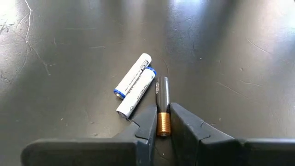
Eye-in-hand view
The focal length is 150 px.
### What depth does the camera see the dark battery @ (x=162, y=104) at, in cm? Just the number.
9.6

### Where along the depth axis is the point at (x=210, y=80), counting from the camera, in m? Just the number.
0.110

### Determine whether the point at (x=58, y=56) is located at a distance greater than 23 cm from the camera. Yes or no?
no

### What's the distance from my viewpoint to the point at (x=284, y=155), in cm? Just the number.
3.5

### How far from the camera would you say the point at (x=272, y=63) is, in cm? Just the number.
11.9

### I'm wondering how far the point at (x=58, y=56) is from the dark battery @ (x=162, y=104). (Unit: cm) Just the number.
9.3

